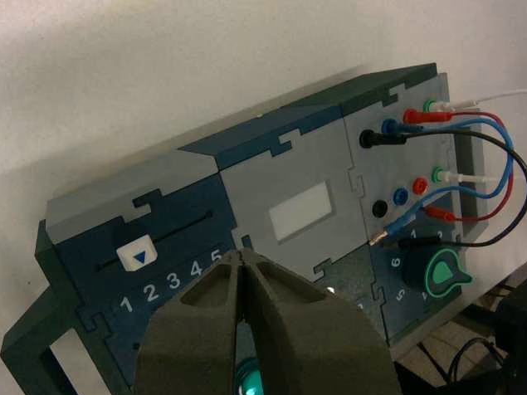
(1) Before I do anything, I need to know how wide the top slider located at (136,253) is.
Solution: approximately 20 mm
